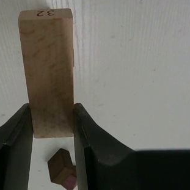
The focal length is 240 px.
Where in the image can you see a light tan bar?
(47, 63)

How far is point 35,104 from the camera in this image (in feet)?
0.427

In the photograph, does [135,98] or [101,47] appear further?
[135,98]

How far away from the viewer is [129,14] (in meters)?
0.225

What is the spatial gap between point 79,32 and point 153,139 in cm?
19.4

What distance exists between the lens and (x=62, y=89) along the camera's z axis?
0.416ft

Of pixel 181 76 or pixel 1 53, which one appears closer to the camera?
pixel 1 53

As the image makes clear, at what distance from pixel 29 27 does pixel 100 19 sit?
0.125m

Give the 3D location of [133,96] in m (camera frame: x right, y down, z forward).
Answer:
(0.043, 0.001, 0.287)

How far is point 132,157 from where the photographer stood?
3.5 cm

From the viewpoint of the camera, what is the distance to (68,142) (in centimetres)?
29.9

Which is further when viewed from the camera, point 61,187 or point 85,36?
point 61,187

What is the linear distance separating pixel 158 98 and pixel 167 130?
0.062 m

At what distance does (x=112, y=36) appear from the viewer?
0.762 feet

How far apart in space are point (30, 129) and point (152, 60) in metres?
0.178

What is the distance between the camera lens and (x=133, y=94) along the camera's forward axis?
284mm

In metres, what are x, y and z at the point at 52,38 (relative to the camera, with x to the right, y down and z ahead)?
(-0.020, -0.026, 0.109)

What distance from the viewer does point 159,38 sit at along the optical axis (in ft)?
0.824
